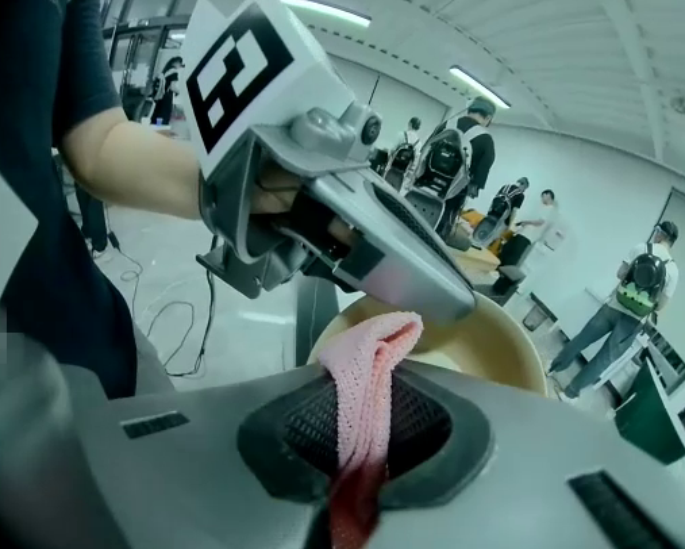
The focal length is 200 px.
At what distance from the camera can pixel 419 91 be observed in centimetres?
313.2

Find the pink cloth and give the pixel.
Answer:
[370,376]

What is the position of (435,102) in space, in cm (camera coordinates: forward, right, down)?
(324.5, 193.1, -373.7)

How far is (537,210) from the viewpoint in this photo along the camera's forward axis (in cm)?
235.8

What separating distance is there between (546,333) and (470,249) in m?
1.524

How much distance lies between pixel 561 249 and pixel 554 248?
0.563 feet

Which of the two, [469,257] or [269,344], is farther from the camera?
[469,257]

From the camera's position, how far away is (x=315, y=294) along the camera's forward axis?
41.8 cm

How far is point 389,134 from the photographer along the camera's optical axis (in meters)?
3.790

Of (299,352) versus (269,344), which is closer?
(299,352)

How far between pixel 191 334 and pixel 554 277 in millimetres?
4108

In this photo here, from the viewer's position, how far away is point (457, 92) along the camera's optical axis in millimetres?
2961

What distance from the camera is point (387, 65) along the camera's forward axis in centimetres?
278.1

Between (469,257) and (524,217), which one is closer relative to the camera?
(469,257)

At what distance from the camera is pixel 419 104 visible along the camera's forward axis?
3.324m

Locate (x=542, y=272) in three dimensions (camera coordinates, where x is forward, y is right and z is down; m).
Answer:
(2.197, 2.933, 0.036)

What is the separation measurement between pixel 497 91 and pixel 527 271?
10.109ft

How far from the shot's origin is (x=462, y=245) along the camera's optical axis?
6.118ft
